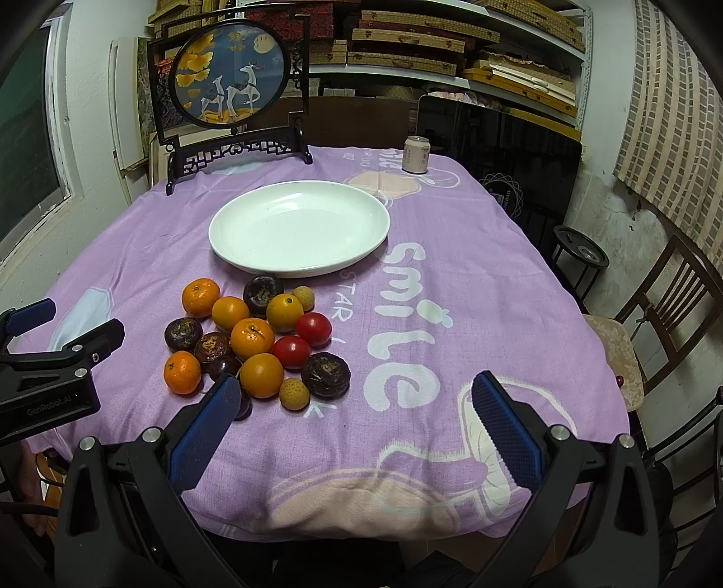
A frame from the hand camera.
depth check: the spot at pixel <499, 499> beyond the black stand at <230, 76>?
nope
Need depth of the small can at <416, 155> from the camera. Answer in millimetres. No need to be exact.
The photo places the small can at <416, 155> at a depth of 600 mm.
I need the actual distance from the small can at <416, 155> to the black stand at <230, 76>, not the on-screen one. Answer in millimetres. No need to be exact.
A straight line from the small can at <416, 155> to the black stand at <230, 76> would be 508 mm long.
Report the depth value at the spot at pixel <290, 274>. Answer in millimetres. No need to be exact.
The depth of the spot at pixel <290, 274> is 290 mm.
